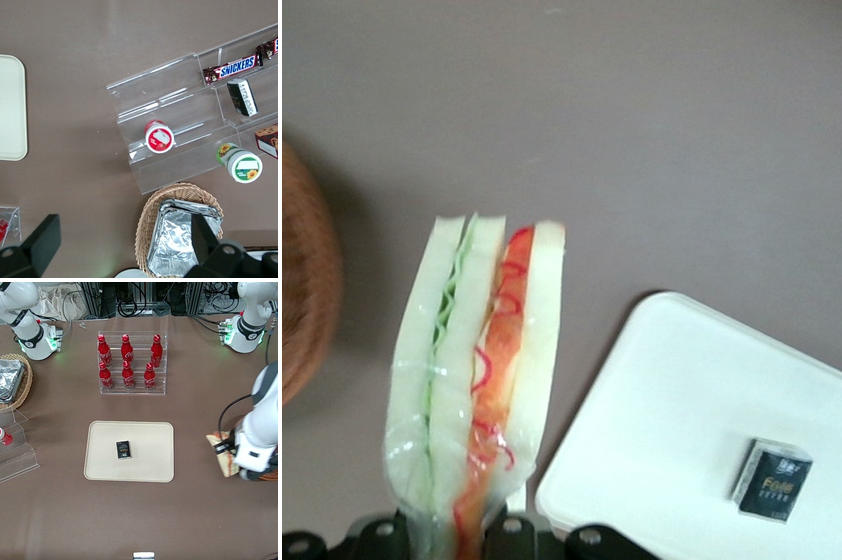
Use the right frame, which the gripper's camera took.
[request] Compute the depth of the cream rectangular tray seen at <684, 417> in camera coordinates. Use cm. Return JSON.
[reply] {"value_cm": 48.5}
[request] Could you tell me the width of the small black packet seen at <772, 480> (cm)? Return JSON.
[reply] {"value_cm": 6.0}
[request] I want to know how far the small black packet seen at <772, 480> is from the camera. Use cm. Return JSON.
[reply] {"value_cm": 48.5}
